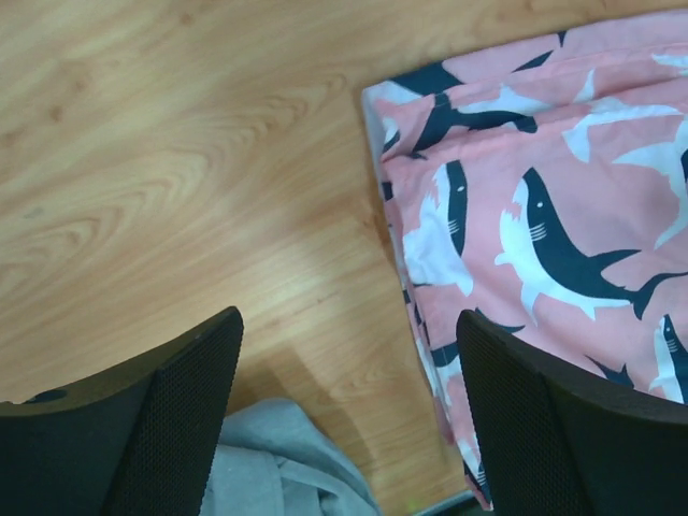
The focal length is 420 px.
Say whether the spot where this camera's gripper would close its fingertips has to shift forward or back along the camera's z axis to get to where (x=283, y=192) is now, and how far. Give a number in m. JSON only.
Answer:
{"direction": "forward", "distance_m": 0.133}

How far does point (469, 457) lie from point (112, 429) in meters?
0.344

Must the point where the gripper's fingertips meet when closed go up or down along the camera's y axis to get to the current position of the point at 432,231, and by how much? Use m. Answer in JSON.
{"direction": "up", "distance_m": 0.040}

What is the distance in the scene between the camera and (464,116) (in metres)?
0.270

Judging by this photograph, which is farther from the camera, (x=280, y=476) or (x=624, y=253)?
(x=624, y=253)

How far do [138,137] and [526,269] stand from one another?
28.1 centimetres

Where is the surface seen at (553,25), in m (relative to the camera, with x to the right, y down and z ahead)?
(0.130, -0.152, 0.267)

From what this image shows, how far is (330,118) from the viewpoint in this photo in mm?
269

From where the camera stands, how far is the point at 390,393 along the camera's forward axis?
354mm

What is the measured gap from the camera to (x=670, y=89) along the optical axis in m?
0.289

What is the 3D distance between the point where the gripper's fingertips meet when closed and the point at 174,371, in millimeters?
69

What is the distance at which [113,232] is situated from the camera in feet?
0.905

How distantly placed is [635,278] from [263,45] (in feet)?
1.032

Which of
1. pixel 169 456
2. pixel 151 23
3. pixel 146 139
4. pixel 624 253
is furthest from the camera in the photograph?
pixel 624 253

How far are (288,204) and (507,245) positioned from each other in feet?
0.526

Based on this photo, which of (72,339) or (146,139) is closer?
(146,139)

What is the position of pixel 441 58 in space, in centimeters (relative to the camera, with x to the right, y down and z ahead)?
(5.7, -12.9, 26.5)

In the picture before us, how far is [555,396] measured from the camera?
77 mm

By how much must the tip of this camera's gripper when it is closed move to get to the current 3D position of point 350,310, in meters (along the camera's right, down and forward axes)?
(0.001, 0.017, 0.171)

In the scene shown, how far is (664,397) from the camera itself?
0.361 meters

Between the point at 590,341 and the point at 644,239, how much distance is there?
89 mm

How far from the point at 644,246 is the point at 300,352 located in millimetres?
269

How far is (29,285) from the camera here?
280mm

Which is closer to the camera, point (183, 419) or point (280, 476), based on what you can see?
point (183, 419)

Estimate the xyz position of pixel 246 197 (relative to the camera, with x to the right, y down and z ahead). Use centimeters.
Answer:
(-7.0, -4.3, 28.0)

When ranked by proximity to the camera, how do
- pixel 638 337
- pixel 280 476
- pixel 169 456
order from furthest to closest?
pixel 638 337 > pixel 280 476 > pixel 169 456

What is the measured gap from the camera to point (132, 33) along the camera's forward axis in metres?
0.238
